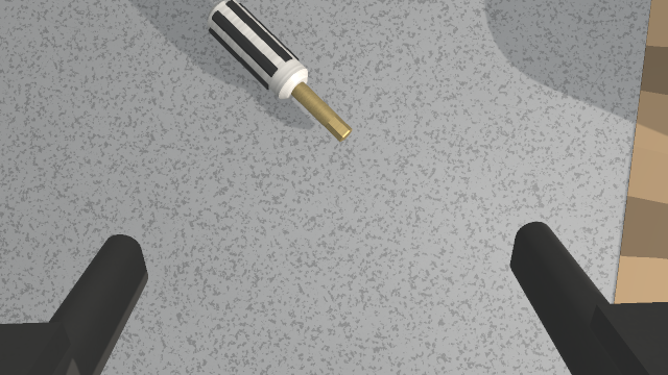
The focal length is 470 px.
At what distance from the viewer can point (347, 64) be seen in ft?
0.78

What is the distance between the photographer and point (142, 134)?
239mm

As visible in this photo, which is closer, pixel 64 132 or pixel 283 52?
pixel 283 52

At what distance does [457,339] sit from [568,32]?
0.525 feet

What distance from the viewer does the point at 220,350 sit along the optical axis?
226mm

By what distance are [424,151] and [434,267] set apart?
56mm

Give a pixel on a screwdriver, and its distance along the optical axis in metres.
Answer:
[269,60], 0.219 metres

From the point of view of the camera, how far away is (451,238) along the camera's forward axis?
0.743ft

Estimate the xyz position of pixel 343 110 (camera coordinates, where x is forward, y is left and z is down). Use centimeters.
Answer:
(23.5, -0.5, -3.8)

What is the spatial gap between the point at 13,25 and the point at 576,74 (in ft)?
0.95

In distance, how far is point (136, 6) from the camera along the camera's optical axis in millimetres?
246

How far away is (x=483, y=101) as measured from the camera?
0.23 m

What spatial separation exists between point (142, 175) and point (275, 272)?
0.08 m

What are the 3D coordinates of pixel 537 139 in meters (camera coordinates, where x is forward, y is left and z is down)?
(0.230, -0.099, -0.024)

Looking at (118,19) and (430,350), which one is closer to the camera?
(430,350)

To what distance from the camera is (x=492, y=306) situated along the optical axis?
0.22 meters

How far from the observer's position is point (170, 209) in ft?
0.77
